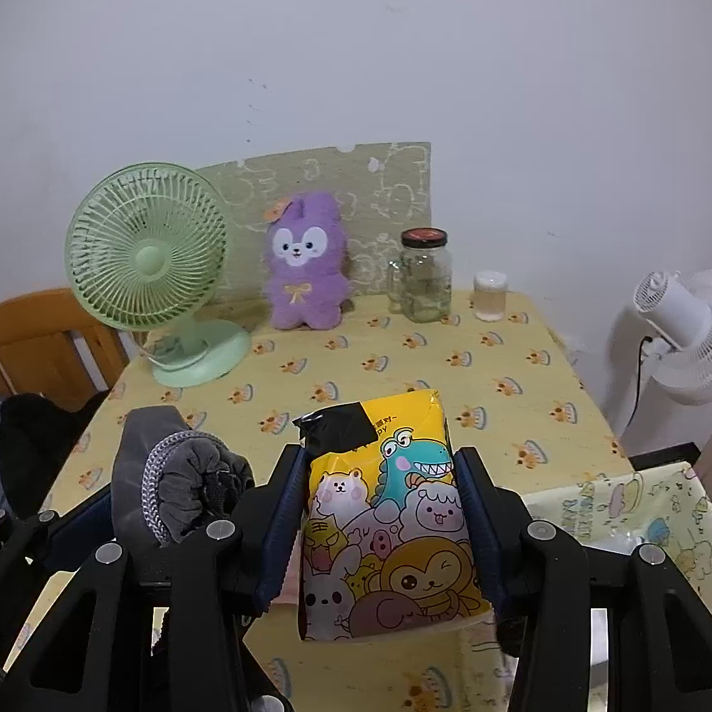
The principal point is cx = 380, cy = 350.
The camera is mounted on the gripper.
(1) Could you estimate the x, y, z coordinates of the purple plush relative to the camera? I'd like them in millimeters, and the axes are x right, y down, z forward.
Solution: (-112, -140, 582)
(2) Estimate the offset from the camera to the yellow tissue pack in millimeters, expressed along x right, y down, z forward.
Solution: (3, 43, 92)
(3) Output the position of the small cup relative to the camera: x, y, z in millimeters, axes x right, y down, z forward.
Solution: (182, -103, 596)
